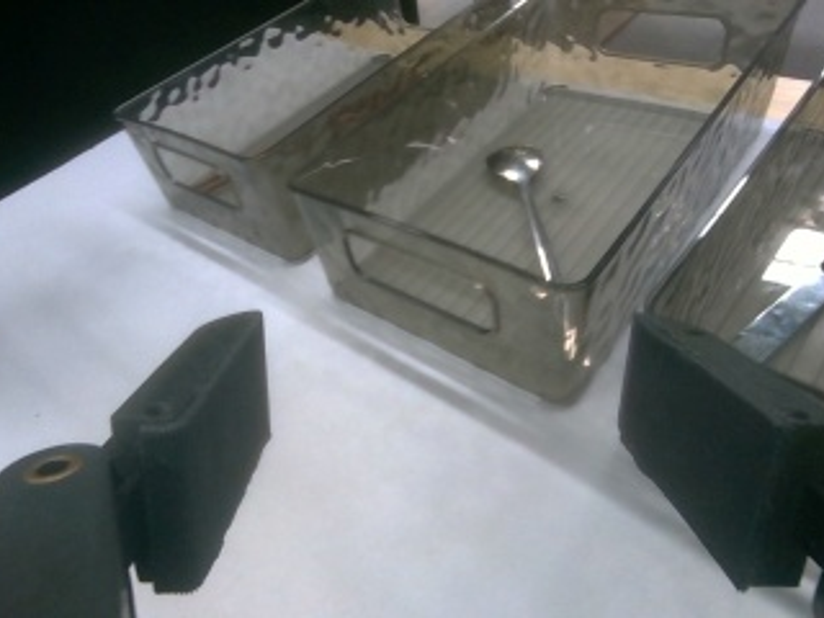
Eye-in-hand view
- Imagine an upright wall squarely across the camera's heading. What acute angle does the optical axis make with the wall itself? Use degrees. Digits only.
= 44
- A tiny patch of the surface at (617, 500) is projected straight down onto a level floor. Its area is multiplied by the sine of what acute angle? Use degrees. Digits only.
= 90
